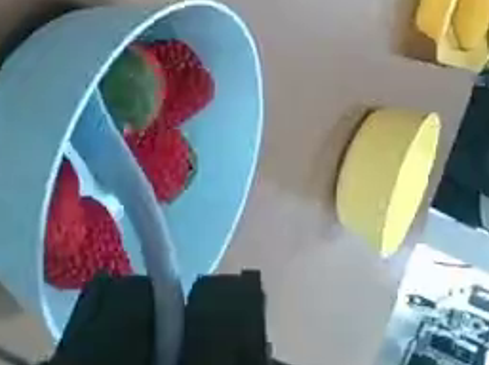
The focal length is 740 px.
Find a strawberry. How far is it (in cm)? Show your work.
Pixel: (187, 78)
Edge pixels: (177, 40), (188, 121)
Size in pixels = √((188 − 177)² + (121 − 40)²) = 82 px
Physical size ≈ 2.9 cm
Depth = focal length × physical size / size in pixels = 740 × 2.9 / 82 = 26.2 cm
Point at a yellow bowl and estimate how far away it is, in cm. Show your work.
Pixel: (391, 154)
Edge pixels: (363, 238), (406, 110)
Size in pixels = √((406 − 363)² + (238 − 110)²) = 135 px
Physical size ≈ 10.2 cm
Depth = focal length × physical size / size in pixels = 740 × 10.2 / 135 = 55.9 cm
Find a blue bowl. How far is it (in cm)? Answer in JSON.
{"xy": [39, 96], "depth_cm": 20.1}
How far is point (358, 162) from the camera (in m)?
0.545
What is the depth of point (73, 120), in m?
0.189
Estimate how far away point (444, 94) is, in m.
0.819
